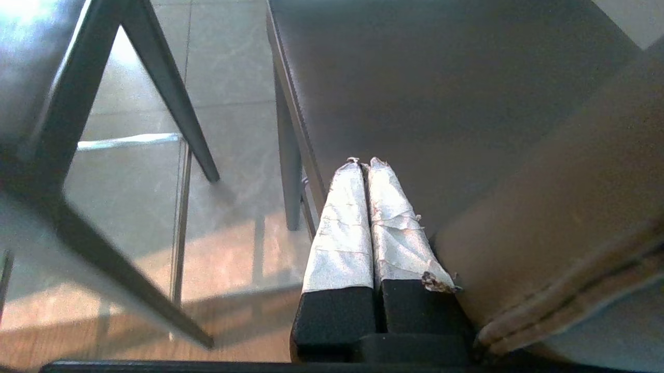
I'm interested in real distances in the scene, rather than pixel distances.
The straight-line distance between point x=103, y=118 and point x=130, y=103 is ninety-two millimetres.
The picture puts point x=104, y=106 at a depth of one thousand sixty-two millimetres.
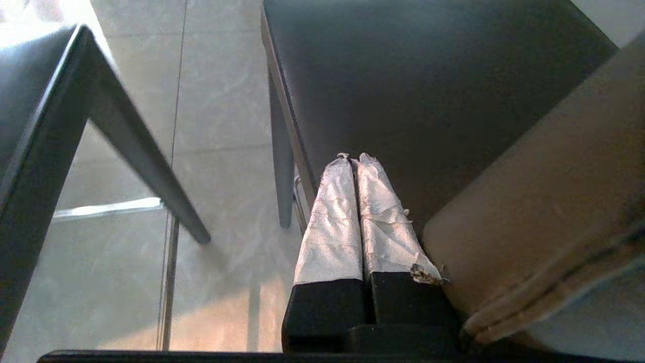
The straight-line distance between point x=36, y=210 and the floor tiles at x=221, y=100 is nine hundred twenty-three millimetres.
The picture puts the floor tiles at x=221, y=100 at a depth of one thousand one hundred nineteen millimetres.
